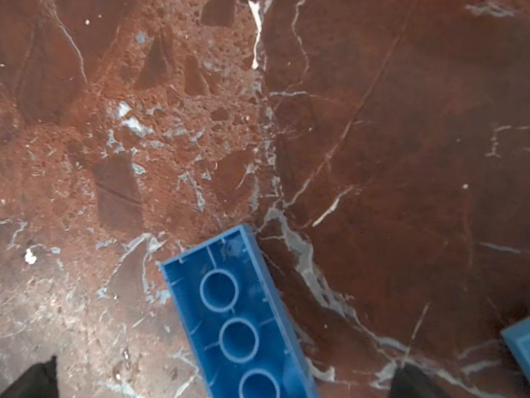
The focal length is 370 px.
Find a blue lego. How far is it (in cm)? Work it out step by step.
Pixel: (226, 298)
Edge pixels: (198, 361), (292, 325)
Span in the image = sqrt((292 - 198)**2 + (361 - 325)**2) = 101 px
True span ~ 3.3 cm
Depth = focal length * true span / span in the image = 370 * 3.3 / 101 = 12.1 cm
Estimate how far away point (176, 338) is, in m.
0.148
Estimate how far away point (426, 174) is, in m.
0.136
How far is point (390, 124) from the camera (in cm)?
13.9
